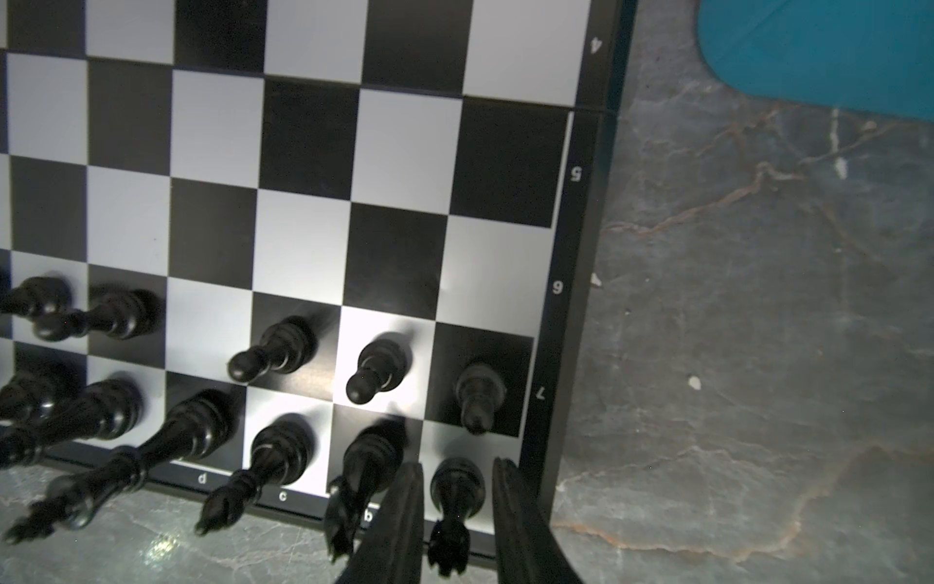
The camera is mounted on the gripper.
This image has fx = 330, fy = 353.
<question>Needed: the hand-frame displacement taking the fingertips to the black pawn at (283, 351). (in centimetres) Answer in a sentence.</question>
<answer>The TCP reaches the black pawn at (283, 351) after a tool-frame translation of 5.2 centimetres left, 2.6 centimetres up and 2.1 centimetres forward.</answer>
<question>Is the tiny black plastic chessman at (283, 445) on the gripper's right or left side? Answer in a sentence.</question>
<answer>With the gripper as reference, the tiny black plastic chessman at (283, 445) sits to the left.</answer>
<question>You're trying to reach the board at (348, 163). Move left or right? Answer in a sentence.</question>
<answer>From the hand's current position, the board at (348, 163) is to the left.</answer>
<question>Given the wrist camera frame, should the end effector be moved up or down to point directly at the board at (348, 163)? Answer in a sentence.</question>
<answer>To point straight at the board at (348, 163), the robot's hand shifts in its camera picture up.</answer>
